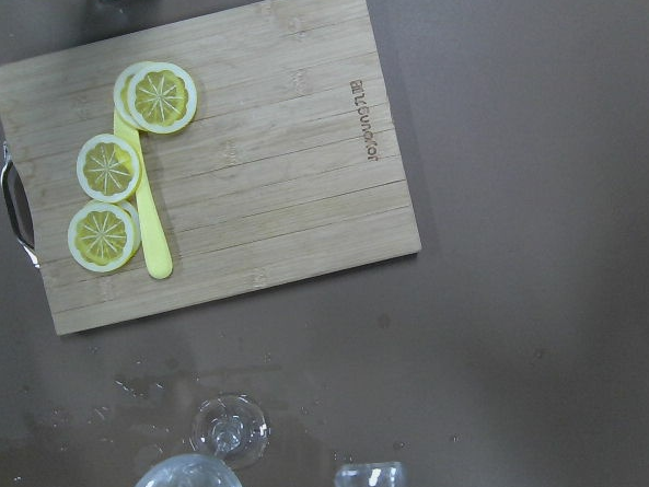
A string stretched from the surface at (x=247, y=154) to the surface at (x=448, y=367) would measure 259 millimeters.
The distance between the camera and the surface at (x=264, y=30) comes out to 432 millimeters.
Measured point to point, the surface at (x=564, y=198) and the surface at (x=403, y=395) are 228 millimeters apart.
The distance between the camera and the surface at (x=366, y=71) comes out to 431 millimeters.
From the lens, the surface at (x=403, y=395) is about 457 millimeters away.
